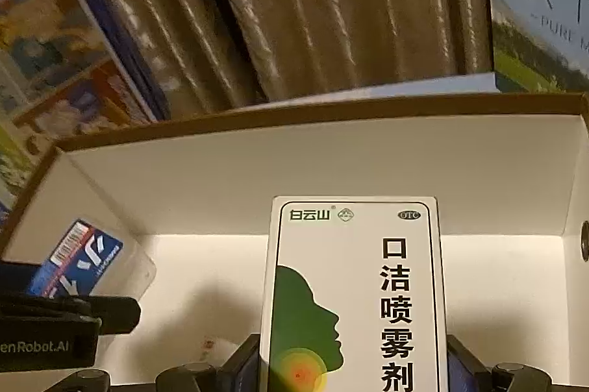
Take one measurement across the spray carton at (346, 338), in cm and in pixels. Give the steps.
Real span ≈ 4.9 cm
Endpoints: (260, 338), (445, 339)
Apparent span = √((445 - 260)² + (339 - 338)²) = 185 px
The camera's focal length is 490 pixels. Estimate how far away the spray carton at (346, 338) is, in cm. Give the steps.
Depth = focal length · real span / apparent span = 490 · 4.9 / 185 = 13.0 cm
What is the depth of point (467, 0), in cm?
111.2
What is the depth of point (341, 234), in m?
0.14
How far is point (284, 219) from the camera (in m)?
0.14
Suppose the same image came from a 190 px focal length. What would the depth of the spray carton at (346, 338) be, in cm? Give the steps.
Depth = focal length · real span / apparent span = 190 · 4.9 / 185 = 5.0 cm
